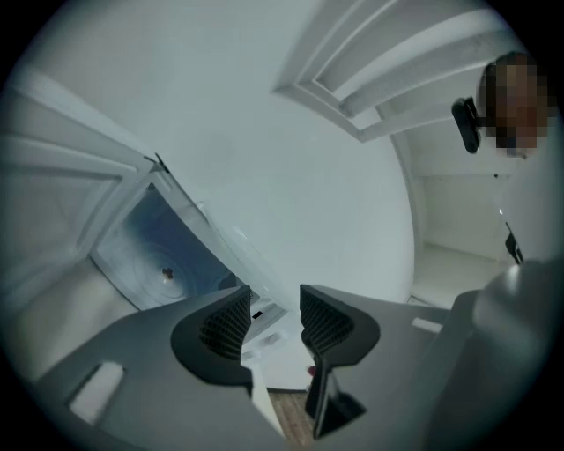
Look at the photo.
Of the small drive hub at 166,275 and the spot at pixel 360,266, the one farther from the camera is the spot at pixel 360,266.
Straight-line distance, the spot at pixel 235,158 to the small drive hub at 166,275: 19 in.
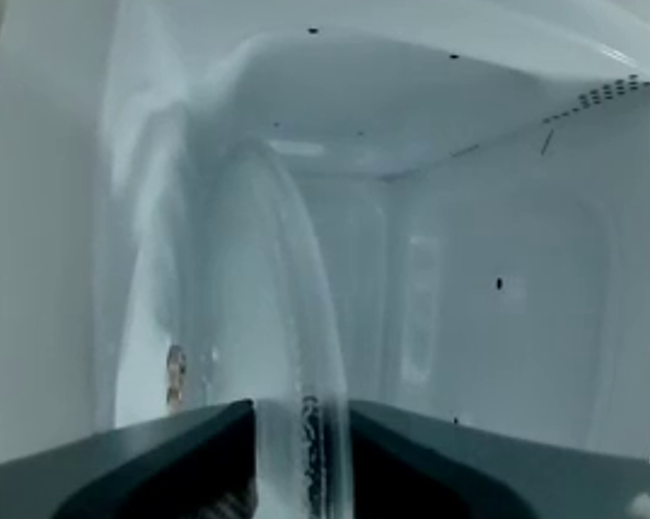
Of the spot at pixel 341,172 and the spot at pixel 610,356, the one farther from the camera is the spot at pixel 341,172.
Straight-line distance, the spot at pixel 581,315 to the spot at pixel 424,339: 7 in.
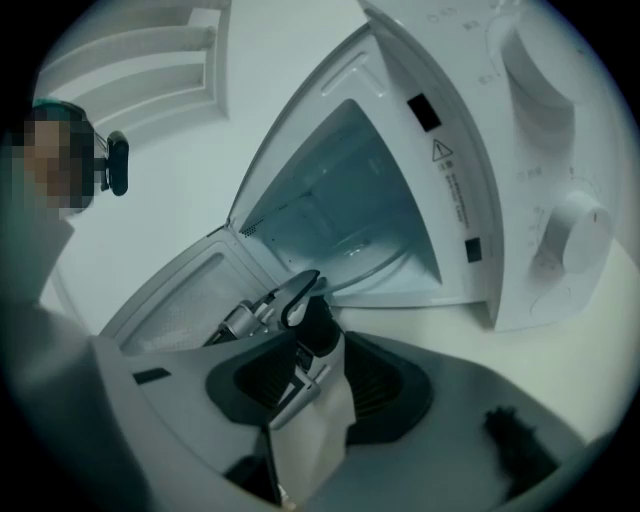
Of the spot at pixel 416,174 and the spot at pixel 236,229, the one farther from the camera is the spot at pixel 236,229.
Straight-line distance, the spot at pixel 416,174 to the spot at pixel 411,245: 6 in.
